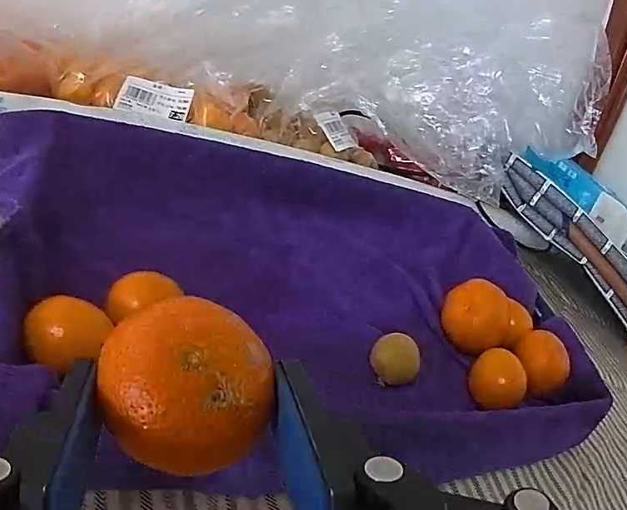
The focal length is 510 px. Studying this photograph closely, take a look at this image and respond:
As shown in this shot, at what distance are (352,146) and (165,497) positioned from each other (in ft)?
1.11

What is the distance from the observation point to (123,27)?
372 mm

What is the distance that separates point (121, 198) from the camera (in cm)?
26.9

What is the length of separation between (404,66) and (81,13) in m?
0.30

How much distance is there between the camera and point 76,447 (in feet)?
0.27

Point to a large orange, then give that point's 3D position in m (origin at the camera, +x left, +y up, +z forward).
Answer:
(185, 384), at (0.025, -0.026, 0.098)

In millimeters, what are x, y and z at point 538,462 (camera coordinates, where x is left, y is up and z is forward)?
(-134, -115, 255)

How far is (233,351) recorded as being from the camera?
0.352 ft

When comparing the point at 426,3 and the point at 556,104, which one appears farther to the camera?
the point at 426,3

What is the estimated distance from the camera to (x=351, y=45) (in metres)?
0.45

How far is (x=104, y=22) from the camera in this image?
0.37 metres

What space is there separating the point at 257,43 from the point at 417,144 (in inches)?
6.46

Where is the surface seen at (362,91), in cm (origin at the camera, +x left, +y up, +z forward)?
(-4.7, 14.0, 42.9)

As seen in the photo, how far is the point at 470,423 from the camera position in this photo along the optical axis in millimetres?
201

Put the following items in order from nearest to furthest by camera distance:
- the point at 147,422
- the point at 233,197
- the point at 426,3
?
1. the point at 147,422
2. the point at 233,197
3. the point at 426,3

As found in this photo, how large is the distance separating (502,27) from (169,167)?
1.125 ft

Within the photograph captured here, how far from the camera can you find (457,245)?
15.15 inches

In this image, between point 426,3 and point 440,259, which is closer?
point 440,259

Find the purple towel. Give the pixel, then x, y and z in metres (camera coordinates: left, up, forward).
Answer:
[277,231], at (0.022, 0.014, 0.316)
